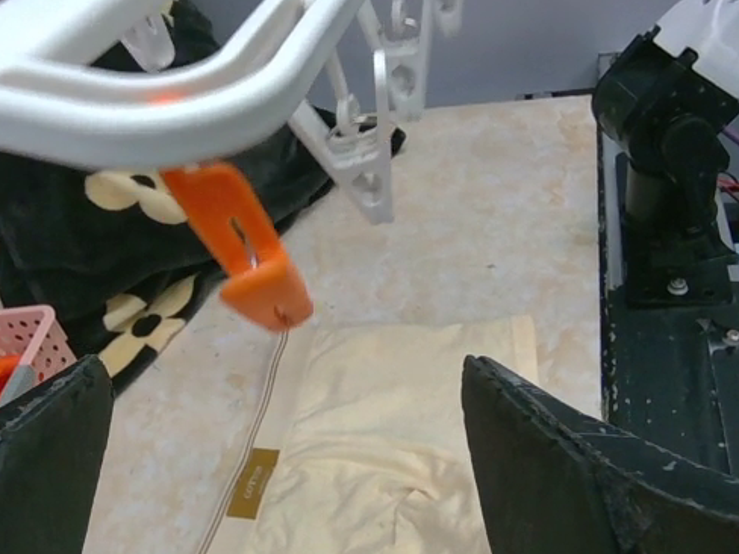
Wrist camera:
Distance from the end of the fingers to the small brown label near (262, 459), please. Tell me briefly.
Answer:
That's about 34.3cm.
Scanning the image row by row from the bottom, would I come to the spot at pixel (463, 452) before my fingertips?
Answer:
Yes.
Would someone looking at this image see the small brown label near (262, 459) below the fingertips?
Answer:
Yes.
